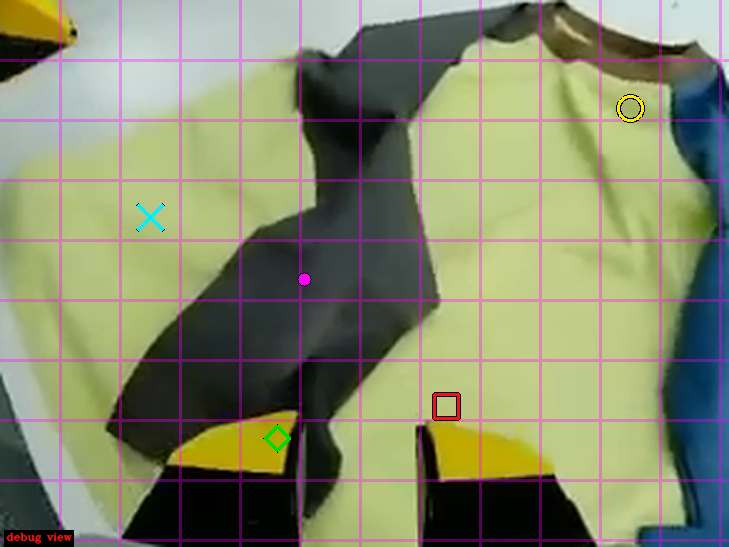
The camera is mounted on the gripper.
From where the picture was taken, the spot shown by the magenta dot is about 19.4 cm away.
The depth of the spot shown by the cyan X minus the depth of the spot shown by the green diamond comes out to 15.9 cm.
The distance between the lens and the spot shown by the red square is 19.2 cm.
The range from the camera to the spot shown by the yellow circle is 28.2 cm.
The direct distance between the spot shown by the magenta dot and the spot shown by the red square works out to 7.1 cm.
